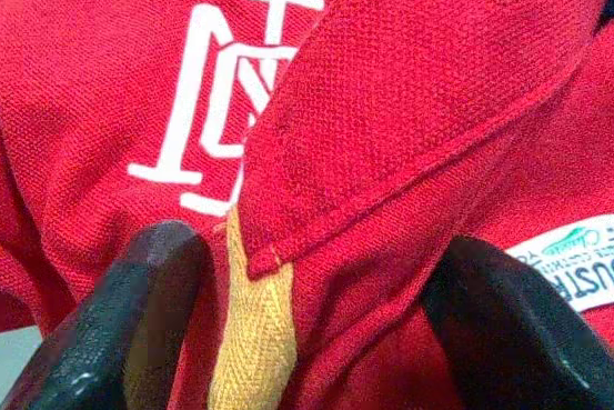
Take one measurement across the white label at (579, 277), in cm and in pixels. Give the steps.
Physical size: about 1.8 cm
Edges: (565, 226), (588, 307)
Size in pixels = sqrt((588 - 565)^2 + (307 - 226)^2) = 84 px
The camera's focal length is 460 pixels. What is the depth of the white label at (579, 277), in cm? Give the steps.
Depth = focal length * physical size / size in pixels = 460 * 1.8 / 84 = 9.9 cm
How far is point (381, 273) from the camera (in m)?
0.078
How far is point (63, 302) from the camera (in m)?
0.133
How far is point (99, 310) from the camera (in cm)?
6.6
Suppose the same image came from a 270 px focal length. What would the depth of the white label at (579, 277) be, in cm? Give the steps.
Depth = focal length * physical size / size in pixels = 270 * 1.8 / 84 = 5.8 cm
